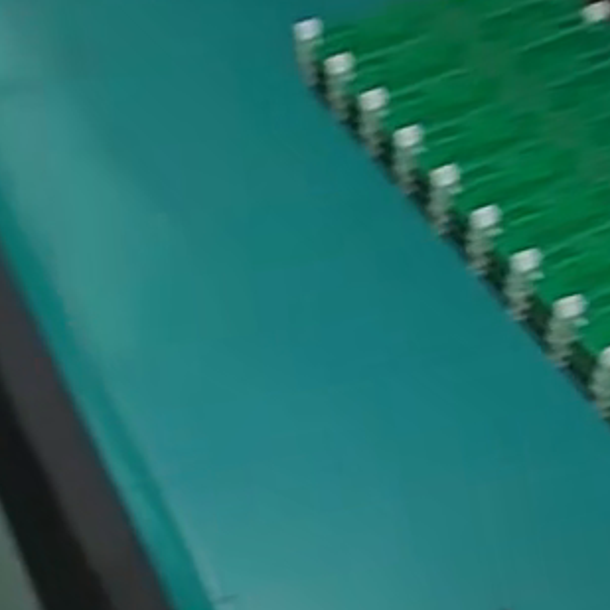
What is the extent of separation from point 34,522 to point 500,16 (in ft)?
1.361

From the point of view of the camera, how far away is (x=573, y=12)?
571mm

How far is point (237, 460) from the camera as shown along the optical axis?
1.665ft

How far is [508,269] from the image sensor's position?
46.6cm

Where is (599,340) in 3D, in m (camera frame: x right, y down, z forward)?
(0.110, 0.013, 0.443)

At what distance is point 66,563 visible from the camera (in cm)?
73.5

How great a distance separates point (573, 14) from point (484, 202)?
0.136 m

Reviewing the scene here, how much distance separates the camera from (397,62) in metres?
0.552

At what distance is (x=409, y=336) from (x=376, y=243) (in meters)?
0.045

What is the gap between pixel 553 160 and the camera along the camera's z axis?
0.506 m

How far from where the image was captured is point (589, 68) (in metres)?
0.547

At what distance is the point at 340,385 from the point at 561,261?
11.2cm

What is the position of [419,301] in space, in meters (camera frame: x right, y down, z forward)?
(0.050, -0.002, 0.522)

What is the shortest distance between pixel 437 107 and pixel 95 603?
37.2 cm

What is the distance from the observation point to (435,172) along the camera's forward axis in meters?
0.497

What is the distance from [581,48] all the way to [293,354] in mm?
195

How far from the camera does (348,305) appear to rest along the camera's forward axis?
526mm

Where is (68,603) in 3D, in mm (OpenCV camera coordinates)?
(-140, 177, 724)
